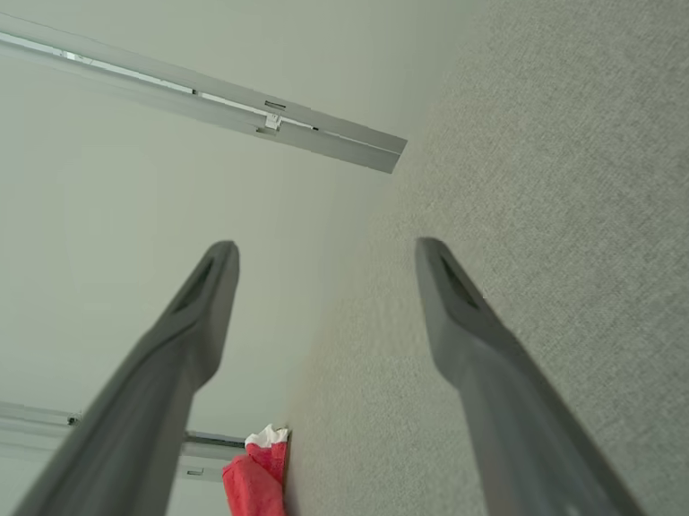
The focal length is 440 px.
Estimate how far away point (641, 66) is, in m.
0.189
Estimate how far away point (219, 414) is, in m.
1.272
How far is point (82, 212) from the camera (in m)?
0.873
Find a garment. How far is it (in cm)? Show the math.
Pixel: (258, 488)
Endpoints: (223, 483), (283, 483)
Size in the image = 283 - 223 = 60 px
Actual size ≈ 7.1 cm
Depth = focal length × actual size / size in the image = 440 × 7.1 / 60 = 52.1 cm
